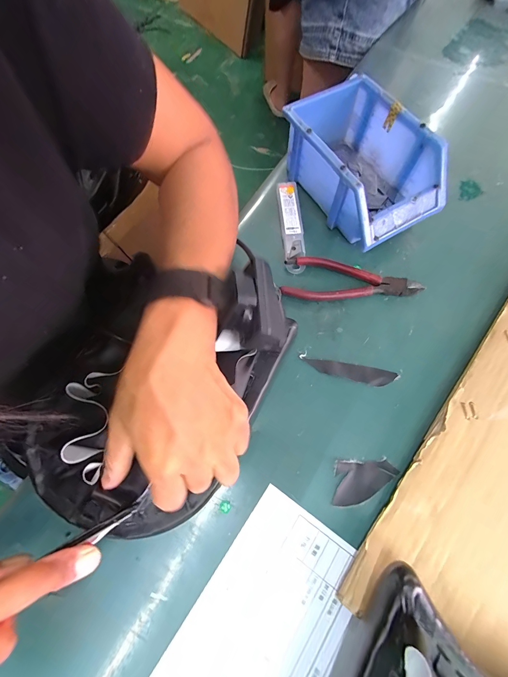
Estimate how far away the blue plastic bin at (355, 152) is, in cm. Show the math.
Endpoints: (326, 90), (404, 230)
Real size ≈ 19.0 cm
Apparent size = sqrt((404 - 326)^2 + (230 - 90)^2) = 160 px
Focal length ≈ 290 px
Distance = focal length * real size / apparent size = 290 * 19.0 / 160 = 34.4 cm
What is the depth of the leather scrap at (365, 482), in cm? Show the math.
Endpoints: (334, 473), (399, 473)
Real size ≈ 5.8 cm
Apparent size = 399 - 334 = 65 px
Distance = focal length * real size / apparent size = 290 * 5.8 / 65 = 25.9 cm
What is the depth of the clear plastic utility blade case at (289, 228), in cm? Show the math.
Endpoints: (286, 182), (297, 274)
Real size ≈ 11.4 cm
Apparent size = sqrt((297 - 286)^2 + (274 - 182)^2) = 93 px
Distance = focal length * real size / apparent size = 290 * 11.4 / 93 = 35.5 cm
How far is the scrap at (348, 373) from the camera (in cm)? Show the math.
Endpoints: (300, 358), (397, 377)
Real size ≈ 10.3 cm
Apparent size = sqrt((397 - 300)^2 + (377 - 358)^2) = 99 px
Distance = focal length * real size / apparent size = 290 * 10.3 / 99 = 30.2 cm
